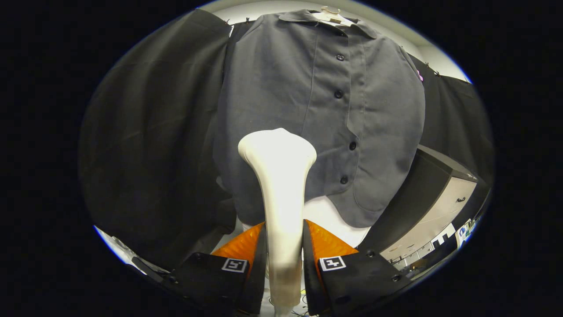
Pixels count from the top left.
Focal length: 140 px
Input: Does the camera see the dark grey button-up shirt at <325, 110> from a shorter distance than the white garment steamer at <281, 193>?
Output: no
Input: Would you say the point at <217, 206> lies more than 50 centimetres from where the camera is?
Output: yes
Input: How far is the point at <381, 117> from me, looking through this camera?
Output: 23.0 centimetres
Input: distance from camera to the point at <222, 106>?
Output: 24.1 centimetres
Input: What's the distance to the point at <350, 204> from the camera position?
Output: 28.5 centimetres
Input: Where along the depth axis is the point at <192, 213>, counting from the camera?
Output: 79.9 centimetres
